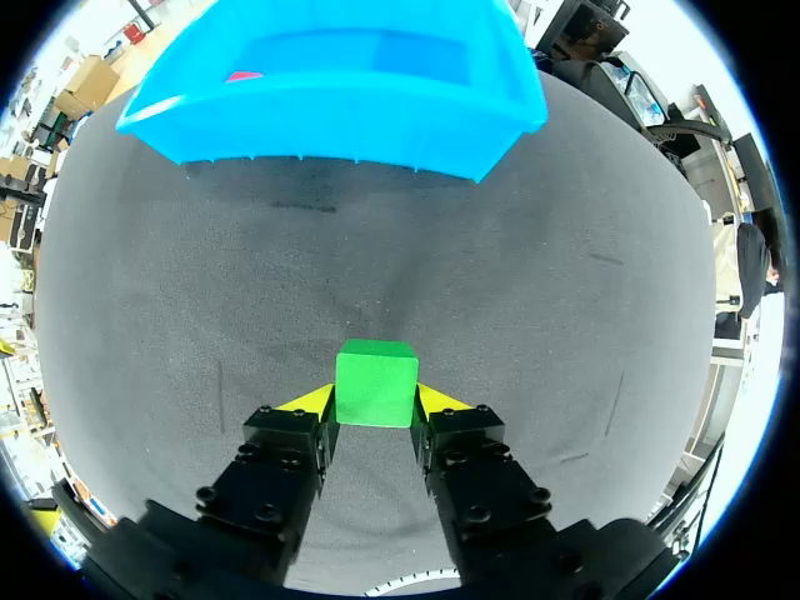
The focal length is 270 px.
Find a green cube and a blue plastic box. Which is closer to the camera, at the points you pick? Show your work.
Green cube: at (376, 371), depth ≈ 9.7 cm
Blue plastic box: at (418, 84), depth ≈ 6.9 cm
Compare the depths: 6.9 < 9.7
Closer to the camera: blue plastic box
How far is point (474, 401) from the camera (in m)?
0.134
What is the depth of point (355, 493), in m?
0.130
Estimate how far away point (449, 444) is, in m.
0.069
